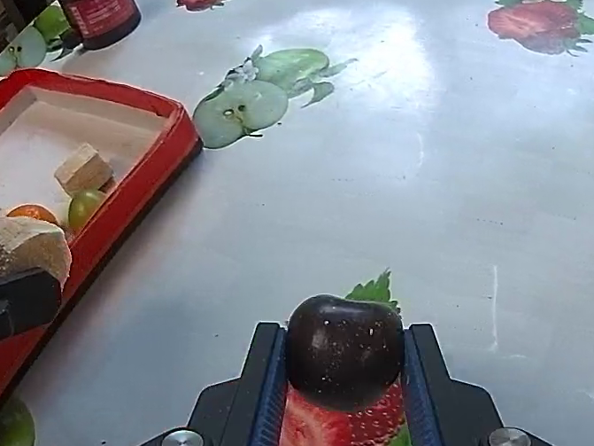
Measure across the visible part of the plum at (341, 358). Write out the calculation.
Real size ~ 2.6 cm
Endpoints: (335, 409), (350, 300)
Size in pixels = sqrt((350 - 335)**2 + (409 - 300)**2) = 110 px
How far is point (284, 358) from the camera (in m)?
0.12
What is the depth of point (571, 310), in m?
0.18
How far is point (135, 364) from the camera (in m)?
0.21
